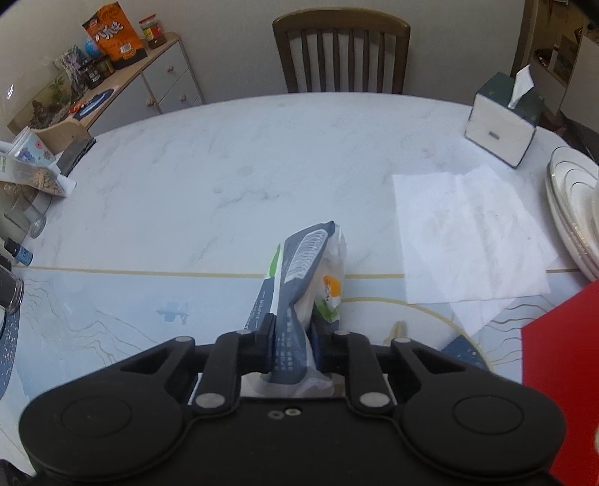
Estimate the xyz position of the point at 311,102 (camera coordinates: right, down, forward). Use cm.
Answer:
(2.5, -22.5, 36.7)

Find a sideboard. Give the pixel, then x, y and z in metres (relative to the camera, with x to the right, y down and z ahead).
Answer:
(124, 86), at (-0.458, -0.456, 0.543)

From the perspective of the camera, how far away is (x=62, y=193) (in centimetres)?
36.3

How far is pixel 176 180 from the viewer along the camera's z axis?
32.6 centimetres

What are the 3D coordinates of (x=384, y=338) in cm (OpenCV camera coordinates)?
(7.1, 6.5, 20.4)

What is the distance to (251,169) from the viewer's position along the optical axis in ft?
1.025

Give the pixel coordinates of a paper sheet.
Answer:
[471,232]

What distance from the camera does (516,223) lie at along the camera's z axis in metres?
0.229

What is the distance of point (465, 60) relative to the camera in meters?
0.713

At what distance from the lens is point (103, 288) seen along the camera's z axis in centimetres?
26.3

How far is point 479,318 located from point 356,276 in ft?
0.383

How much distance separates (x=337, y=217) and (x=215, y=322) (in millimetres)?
149

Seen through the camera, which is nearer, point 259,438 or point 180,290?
point 259,438

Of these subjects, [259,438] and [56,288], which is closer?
[259,438]

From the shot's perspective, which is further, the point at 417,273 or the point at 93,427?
the point at 417,273

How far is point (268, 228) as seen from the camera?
0.268 m

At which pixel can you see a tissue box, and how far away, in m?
(505, 119), 0.232 m

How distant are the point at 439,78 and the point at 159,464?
48.06 inches

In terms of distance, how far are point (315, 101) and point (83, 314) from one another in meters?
0.422

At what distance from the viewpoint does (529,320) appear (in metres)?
0.183
